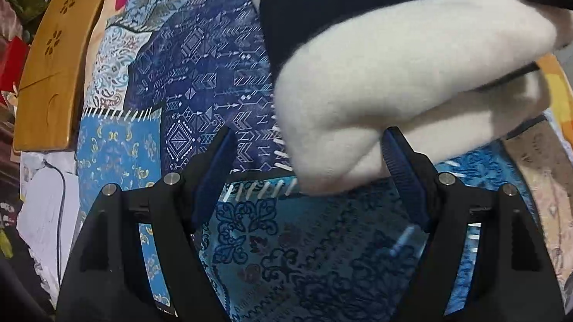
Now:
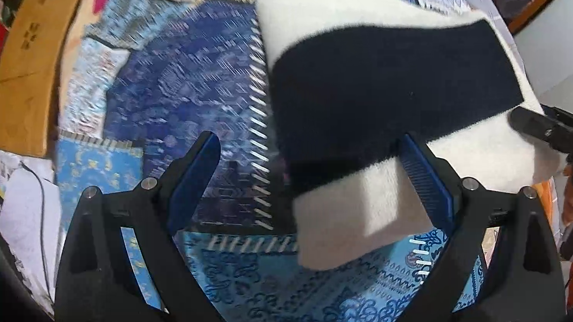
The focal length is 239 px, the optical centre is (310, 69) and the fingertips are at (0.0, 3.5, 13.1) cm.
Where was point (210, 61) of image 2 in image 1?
[228, 20]
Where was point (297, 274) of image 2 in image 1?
[321, 218]
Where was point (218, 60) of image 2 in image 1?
[236, 18]
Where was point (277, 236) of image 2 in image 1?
[296, 177]
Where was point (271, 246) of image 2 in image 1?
[291, 188]
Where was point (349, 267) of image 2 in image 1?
[380, 204]
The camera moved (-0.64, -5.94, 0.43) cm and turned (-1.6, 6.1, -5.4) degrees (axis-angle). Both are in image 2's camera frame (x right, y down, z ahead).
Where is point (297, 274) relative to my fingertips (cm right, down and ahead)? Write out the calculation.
In image 1: (321, 218)
Lens distortion: too large to triangulate
Estimated depth: about 12.3 cm
Right of the camera: about -0.9 cm
Down from the camera: about 14.6 cm
From the fingertips = (right, down, depth) - fingertips = (-0.9, 14.6, 12.3) - (0.0, 3.5, 13.1) = (-0.9, 11.1, -0.8) cm
Would closing now pinch that exact spot? no
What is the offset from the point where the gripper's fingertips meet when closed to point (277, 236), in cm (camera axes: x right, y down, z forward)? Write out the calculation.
In image 1: (296, 177)
Lens distortion: too large to triangulate
Estimated depth: about 14.7 cm
Right of the camera: about -2.5 cm
Down from the camera: about 12.6 cm
From the fingertips = (right, down, depth) - fingertips = (-2.5, 12.6, 14.7) - (0.0, 3.5, 13.1) = (-2.5, 9.1, 1.6) cm
Would closing now pinch that exact spot? no
